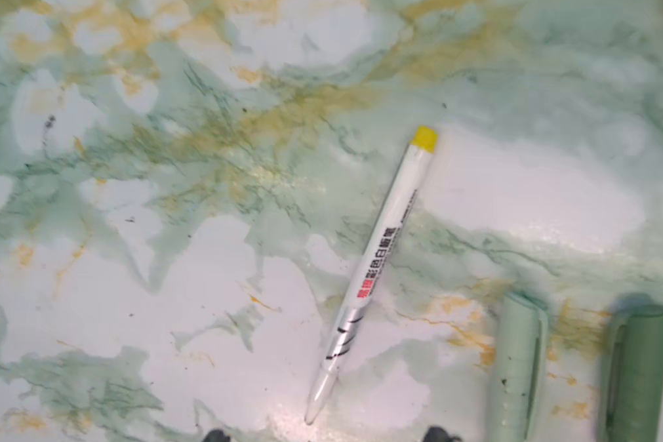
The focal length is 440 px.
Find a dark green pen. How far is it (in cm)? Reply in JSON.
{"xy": [639, 340], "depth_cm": 14.7}
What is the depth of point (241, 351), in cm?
20.7
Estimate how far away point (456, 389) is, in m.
0.178
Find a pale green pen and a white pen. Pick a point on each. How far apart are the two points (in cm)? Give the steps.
Pale green pen: pixel (517, 375), depth ≈ 15.9 cm
White pen: pixel (412, 173), depth ≈ 17.3 cm
Difference across the image ≈ 7.7 cm
Depth difference = 17.3 - 15.9 = 1.4 cm
Distance = sqrt(difference across the image^2 + depth difference^2) = sqrt(7.7^2 + 1.4^2) = 7.8 cm
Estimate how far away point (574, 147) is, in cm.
15.8
